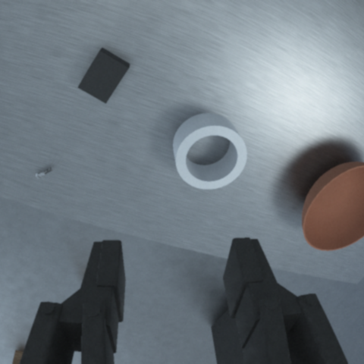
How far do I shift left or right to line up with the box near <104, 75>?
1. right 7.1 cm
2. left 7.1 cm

2. left 7.1 cm

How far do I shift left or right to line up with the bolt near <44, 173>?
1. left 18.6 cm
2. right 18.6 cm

1. left 18.6 cm

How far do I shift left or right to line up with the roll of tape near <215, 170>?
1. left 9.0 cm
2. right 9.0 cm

2. right 9.0 cm

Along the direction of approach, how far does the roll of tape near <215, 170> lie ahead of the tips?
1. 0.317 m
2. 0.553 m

1. 0.317 m

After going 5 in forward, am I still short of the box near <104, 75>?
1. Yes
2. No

1. Yes

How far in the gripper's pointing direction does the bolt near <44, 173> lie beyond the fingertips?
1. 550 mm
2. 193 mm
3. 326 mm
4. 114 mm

3. 326 mm

